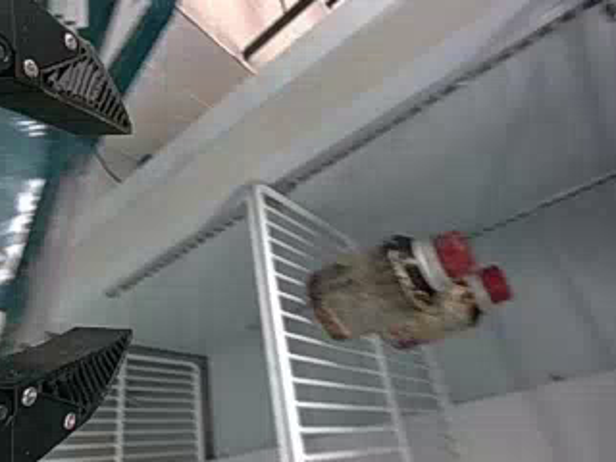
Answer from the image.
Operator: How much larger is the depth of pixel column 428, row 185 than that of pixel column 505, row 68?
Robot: 12.1 cm
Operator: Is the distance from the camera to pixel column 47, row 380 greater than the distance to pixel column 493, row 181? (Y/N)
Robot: N
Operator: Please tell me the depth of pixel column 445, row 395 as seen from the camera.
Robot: 54.3 cm
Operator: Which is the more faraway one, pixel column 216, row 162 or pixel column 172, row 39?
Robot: pixel column 172, row 39
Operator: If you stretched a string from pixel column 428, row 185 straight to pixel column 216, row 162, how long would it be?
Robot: 22.5 cm
